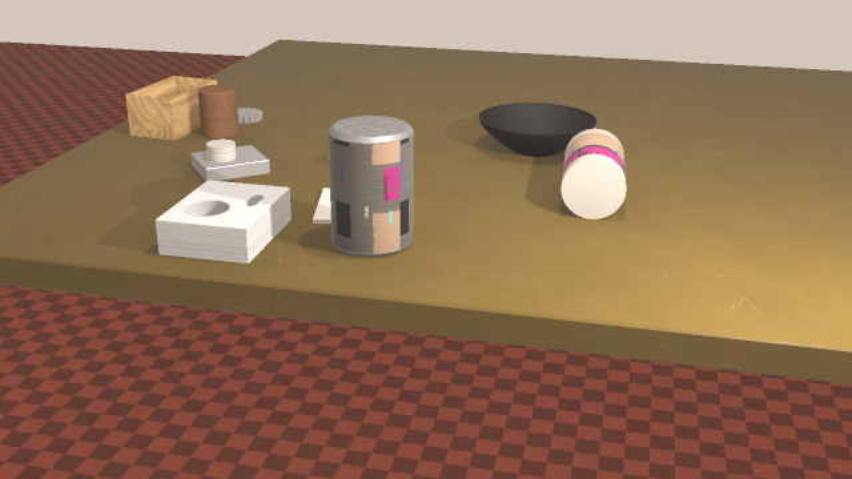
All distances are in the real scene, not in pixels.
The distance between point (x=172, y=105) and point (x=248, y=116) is 4.5in.
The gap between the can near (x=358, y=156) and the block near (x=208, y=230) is 2.1in.
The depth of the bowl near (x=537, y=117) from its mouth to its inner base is 1.3in.
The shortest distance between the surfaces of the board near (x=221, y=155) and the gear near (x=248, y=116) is 5.5in.
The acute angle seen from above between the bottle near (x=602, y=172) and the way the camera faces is 9 deg.
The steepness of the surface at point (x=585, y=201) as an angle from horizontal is 90 deg.
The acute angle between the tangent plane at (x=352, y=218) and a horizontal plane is 90 deg.
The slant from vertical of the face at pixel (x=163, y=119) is 0 deg.
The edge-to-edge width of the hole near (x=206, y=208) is 1.6in.
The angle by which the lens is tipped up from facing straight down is 67 deg.
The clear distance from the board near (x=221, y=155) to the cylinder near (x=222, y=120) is 3.2in.
